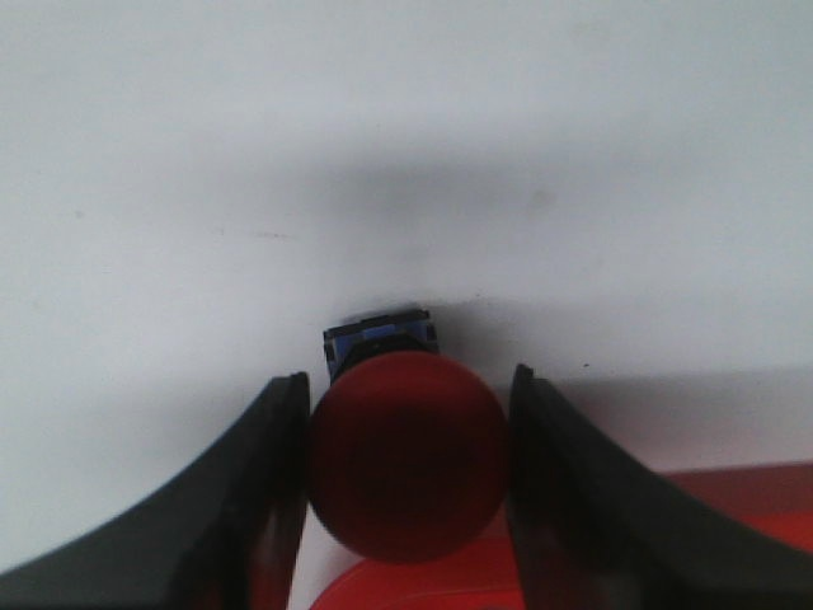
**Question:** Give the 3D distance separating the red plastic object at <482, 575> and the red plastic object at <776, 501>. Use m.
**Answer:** 0.091

